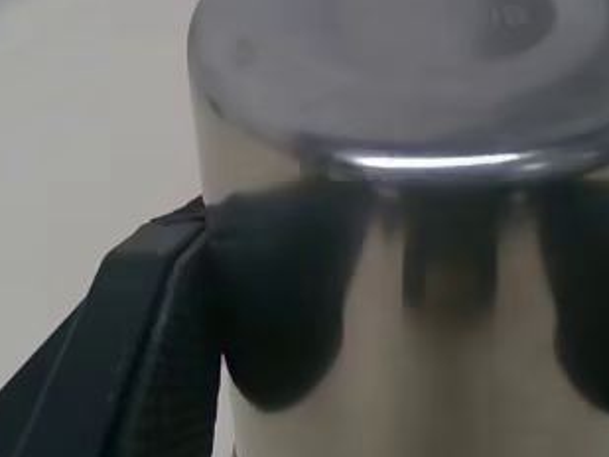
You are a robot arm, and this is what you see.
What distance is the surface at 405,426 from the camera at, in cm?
7.6 centimeters
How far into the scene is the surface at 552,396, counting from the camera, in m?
0.075 meters
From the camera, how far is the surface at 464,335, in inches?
2.7 inches
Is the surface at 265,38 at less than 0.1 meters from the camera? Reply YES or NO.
YES
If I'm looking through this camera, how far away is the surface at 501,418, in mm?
75 millimeters
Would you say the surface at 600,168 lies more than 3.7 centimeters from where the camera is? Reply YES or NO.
YES
